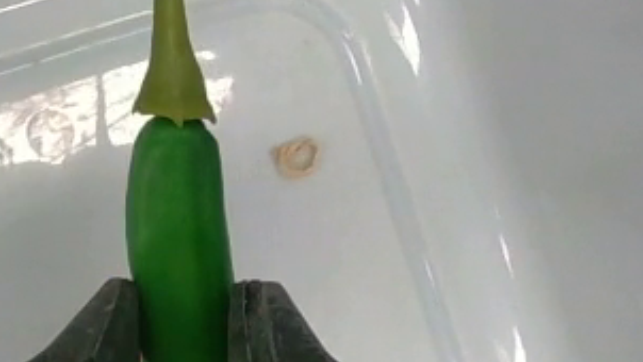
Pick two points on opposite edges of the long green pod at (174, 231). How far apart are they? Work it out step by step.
Actual span: about 1.6 cm
Opposite edges: (125, 236), (227, 227)
Span in the image = sqrt((227 - 125)^2 + (236 - 227)^2) = 102 px
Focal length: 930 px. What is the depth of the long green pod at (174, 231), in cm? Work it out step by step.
Depth = focal length * actual span / span in the image = 930 * 1.6 / 102 = 14.6 cm
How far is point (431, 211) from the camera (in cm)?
29.5
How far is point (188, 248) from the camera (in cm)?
13.7
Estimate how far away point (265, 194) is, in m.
0.288
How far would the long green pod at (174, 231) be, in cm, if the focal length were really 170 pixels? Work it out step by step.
Depth = focal length * actual span / span in the image = 170 * 1.6 / 102 = 2.7 cm
